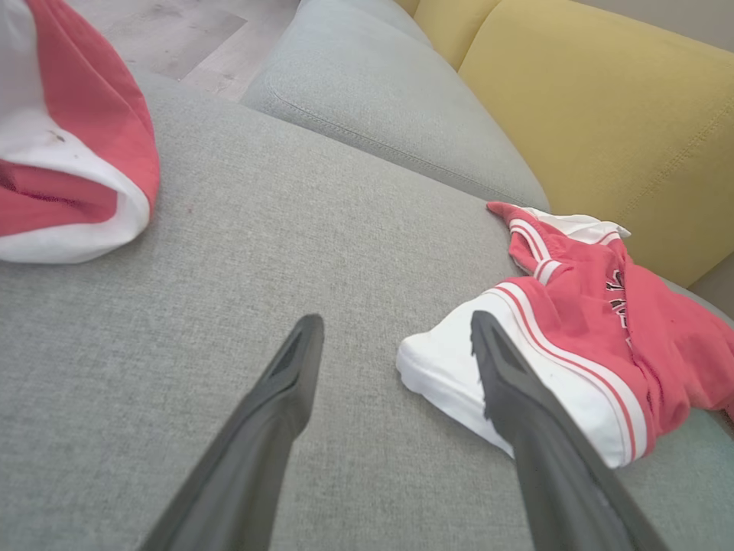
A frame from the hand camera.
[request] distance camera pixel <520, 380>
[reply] It's roughly 7.6 centimeters from the lens.
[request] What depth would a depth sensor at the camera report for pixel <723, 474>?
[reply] Pixel <723, 474> sits about 23.0 centimeters away.
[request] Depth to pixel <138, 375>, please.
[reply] It's 14.5 centimeters away.
